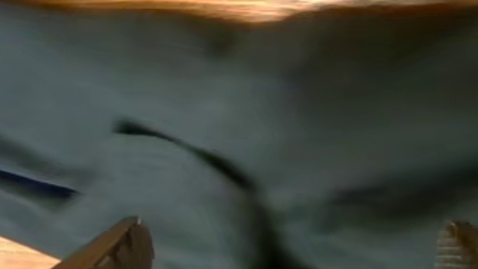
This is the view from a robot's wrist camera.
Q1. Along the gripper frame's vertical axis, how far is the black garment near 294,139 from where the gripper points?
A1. 4.4cm down

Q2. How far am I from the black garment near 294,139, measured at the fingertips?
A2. About 11.5cm

